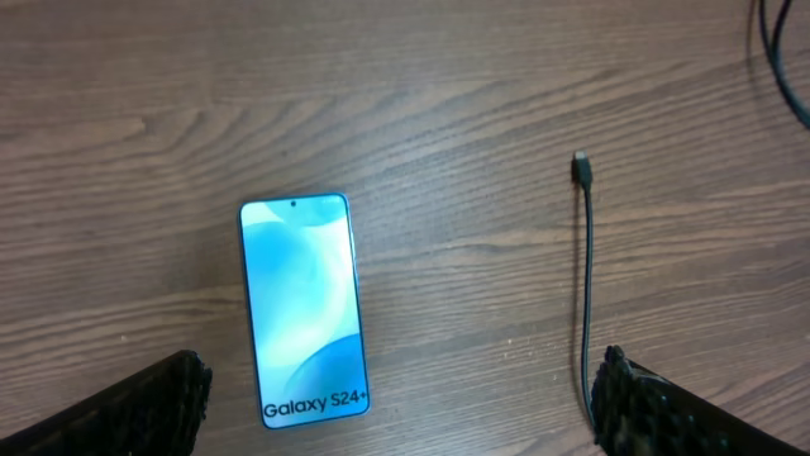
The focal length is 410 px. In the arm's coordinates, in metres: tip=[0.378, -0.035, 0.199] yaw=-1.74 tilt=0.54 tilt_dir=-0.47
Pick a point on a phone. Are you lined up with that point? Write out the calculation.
Phone: at (296, 228)
Going straight down, the gripper lands at: (354, 291)
Error right in the image ≈ -0.041 m
Error up in the image ≈ 0.044 m
Image right, in the arm's axes = (cos(yaw), sin(yaw)) = (cos(-1.74), sin(-1.74)) = (-0.168, -0.986)
Image up, in the arm's axes = (-sin(yaw), cos(yaw)) = (0.986, -0.168)
Move = error right × image right + error up × image up = -0.041 × (-0.168, -0.986) + 0.044 × (0.986, -0.168) = (0.050, 0.033) m
New position = tip + move = (0.378, -0.035) + (0.050, 0.033) = (0.428, -0.002) m
Length of the move = √(0.050² + 0.033²) = 0.060 m
Lined up (within 0.02 m)? 0.060 ≥ 0.02, so no
